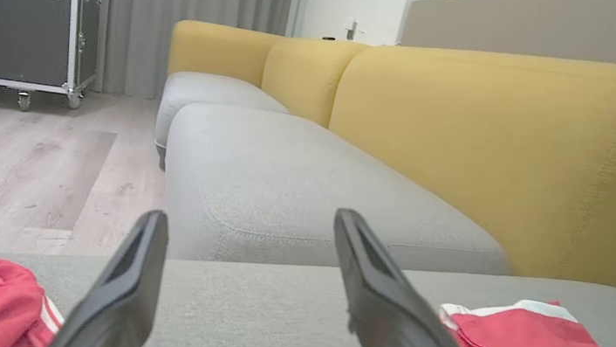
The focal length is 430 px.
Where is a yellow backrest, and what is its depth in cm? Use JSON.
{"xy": [571, 149], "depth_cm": 71.2}
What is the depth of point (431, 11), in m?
1.674
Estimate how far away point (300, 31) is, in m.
3.179
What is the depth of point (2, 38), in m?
2.223
